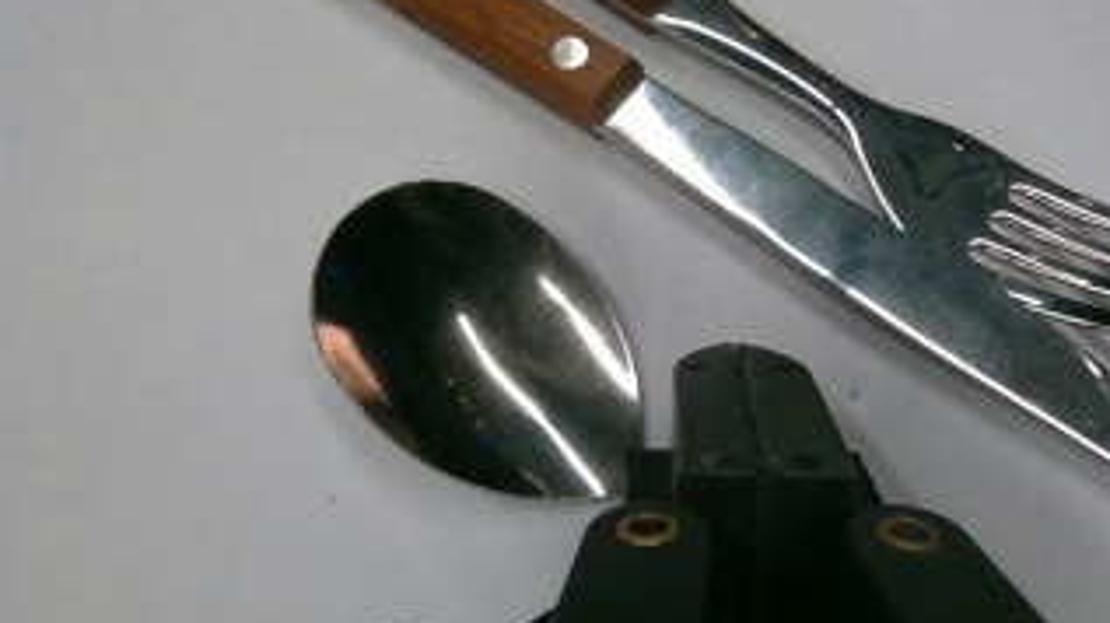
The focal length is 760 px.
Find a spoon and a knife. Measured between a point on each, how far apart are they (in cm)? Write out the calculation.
Spoon: at (463, 323), depth ≈ 11.3 cm
Knife: at (912, 288), depth ≈ 11.5 cm
Difference in the image plane ≈ 6.8 cm
Depth difference = 11.5 − 11.3 = 0.2 cm
Straight-line distance = √(difference in the image plane² + depth difference²) = √(6.8² + 0.2²) = 6.8 cm
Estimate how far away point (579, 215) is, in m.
0.121
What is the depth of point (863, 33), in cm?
13.3
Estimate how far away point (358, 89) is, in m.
0.128
